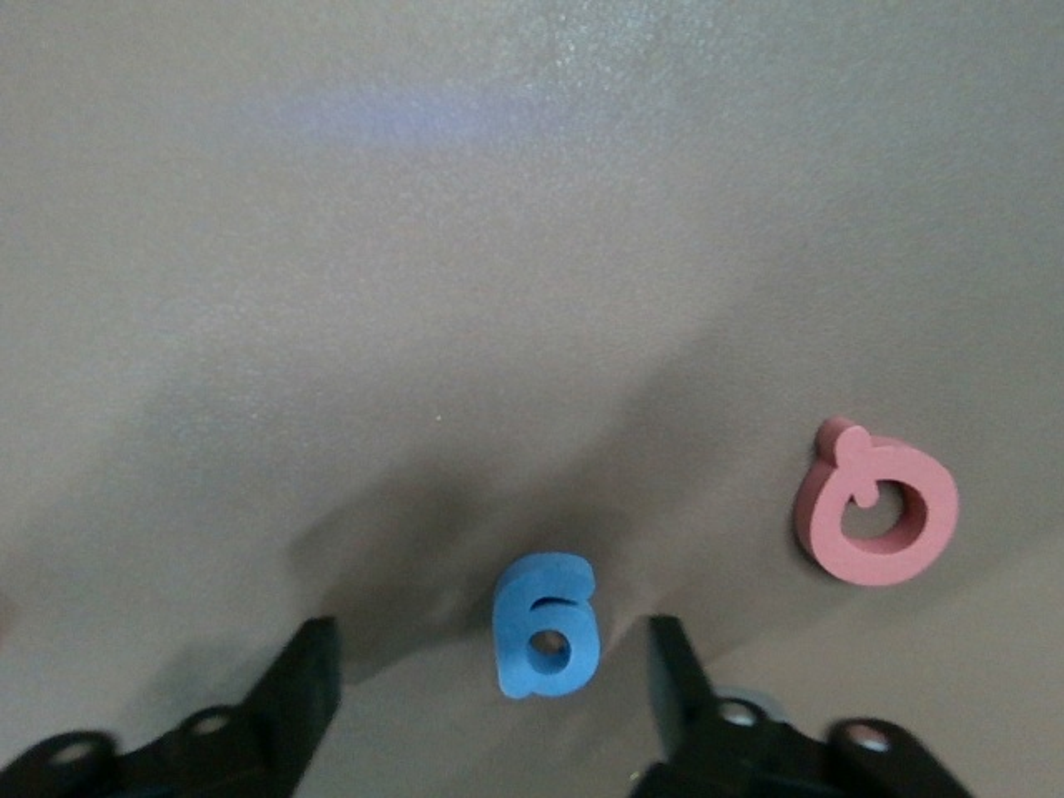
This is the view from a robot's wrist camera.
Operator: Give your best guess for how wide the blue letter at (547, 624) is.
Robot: I'd put it at 2.3 centimeters.
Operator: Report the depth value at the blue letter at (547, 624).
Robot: I'd estimate 14.3 centimeters.
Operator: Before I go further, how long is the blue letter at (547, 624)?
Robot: That's around 3.4 centimeters.
